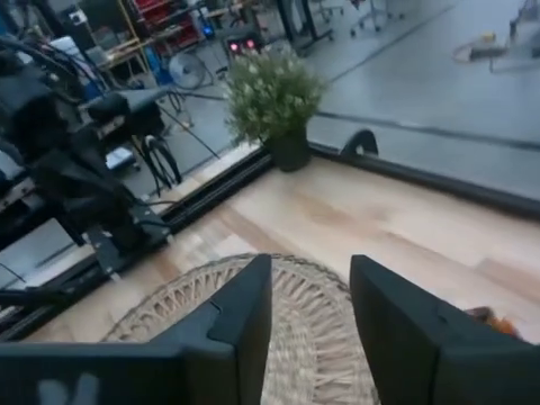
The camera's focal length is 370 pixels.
The distance between the lens and point (153, 316) is twenty inches.
From the lens, point (416, 21) is about one hundred sixty-two inches away.
Relative to the camera, point (10, 69) sits at a depth of sixteen inches.
A string stretched from point (416, 21) to point (524, 284) would measure one hundred eighty inches.
The real-world distance between point (449, 244) and point (153, 316) is approximately fifteen inches.
Along the camera's viewing axis, point (190, 37) is one hundred ninety-two inches out.
From the lens, point (449, 244) is about seventeen inches away.
Of point (524, 284) and point (128, 36), the one in front from the camera's view is point (524, 284).
